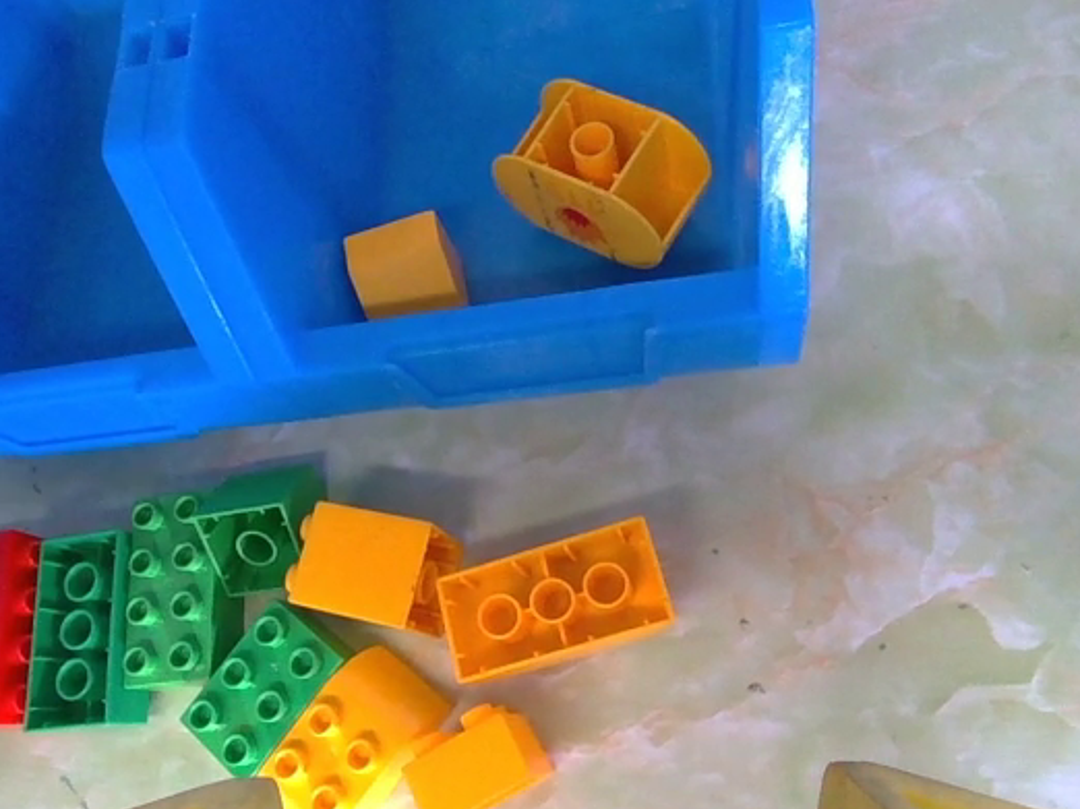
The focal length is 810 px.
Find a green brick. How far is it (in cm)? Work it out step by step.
Location: (288, 656)
Edge pixels: (211, 751), (316, 623)
Apparent span = sqrt((316 - 211)**2 + (751 - 623)**2) = 166 px
Real span ~ 5.0 cm
Distance = focal length * real span / apparent span = 810 * 5.0 / 166 = 24.4 cm
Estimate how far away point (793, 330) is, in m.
0.211
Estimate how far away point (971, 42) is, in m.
0.273
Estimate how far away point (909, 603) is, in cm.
23.0
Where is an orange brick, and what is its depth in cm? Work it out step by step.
Location: (541, 607)
Edge pixels: (448, 635), (660, 571)
Apparent span = sqrt((660 - 448)**2 + (635 - 571)**2) = 221 px
Real span ~ 6.4 cm
Distance = focal length * real span / apparent span = 810 * 6.4 / 221 = 23.5 cm
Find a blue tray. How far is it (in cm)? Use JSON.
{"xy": [220, 110], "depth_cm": 20.3}
